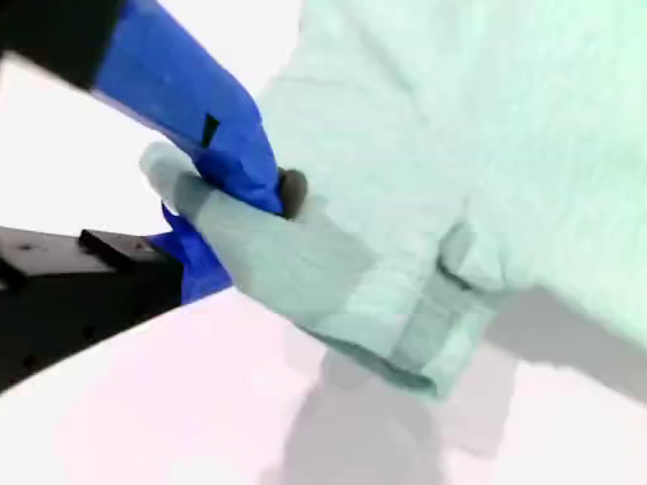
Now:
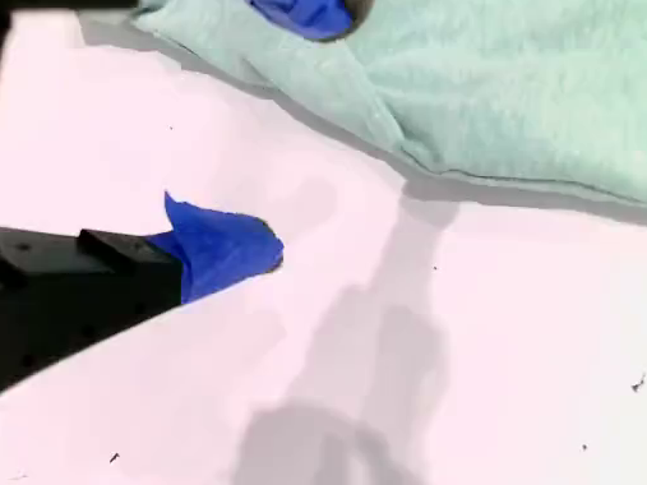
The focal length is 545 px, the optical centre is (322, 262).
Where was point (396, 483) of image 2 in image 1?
out of view
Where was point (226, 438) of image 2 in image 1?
out of view
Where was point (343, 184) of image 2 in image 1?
out of view
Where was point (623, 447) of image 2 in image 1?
out of view
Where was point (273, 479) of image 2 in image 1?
out of view
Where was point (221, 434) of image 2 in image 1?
out of view
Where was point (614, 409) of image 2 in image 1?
out of view
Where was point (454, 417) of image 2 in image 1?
out of view
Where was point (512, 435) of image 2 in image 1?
out of view
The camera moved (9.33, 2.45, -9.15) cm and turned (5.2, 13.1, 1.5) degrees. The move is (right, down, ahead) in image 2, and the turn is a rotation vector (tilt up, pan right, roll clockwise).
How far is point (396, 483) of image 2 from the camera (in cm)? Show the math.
Match in image 1: out of view, so can't triangulate
Depth by eye ≈ 15.1 cm
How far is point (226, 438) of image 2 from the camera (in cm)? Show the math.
Match in image 1: out of view, so can't triangulate
Depth by eye ≈ 18.6 cm
